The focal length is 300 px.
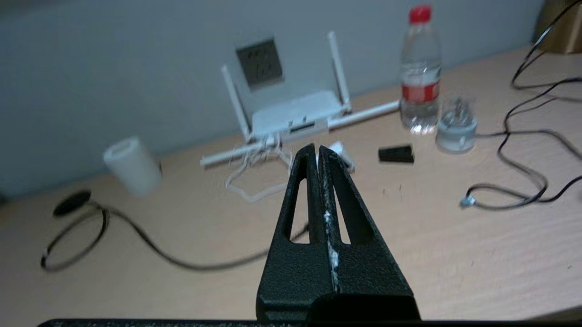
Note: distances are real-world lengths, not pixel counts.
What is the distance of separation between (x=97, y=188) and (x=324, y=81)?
648 mm

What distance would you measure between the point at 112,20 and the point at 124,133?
0.908 feet

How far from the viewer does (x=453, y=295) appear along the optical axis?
33.7 cm

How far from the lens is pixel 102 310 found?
1.481 feet

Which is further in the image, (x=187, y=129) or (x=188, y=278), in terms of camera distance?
(x=187, y=129)

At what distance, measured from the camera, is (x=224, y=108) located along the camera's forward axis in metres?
0.77

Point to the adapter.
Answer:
(341, 152)

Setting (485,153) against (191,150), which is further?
(191,150)

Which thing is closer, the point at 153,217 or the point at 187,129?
the point at 153,217

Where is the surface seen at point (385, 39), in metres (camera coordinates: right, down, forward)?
(0.233, -0.318, 0.726)

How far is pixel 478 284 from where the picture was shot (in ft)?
1.11

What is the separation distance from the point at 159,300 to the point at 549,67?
90.3 cm

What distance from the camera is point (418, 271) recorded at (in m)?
0.37

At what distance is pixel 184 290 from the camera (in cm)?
44.2

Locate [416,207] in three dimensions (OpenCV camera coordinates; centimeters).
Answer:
(19.2, 6.1, 44.9)

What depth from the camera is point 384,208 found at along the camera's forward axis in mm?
464

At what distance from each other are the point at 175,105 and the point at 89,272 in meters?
0.42

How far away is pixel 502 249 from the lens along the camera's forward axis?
0.36 metres
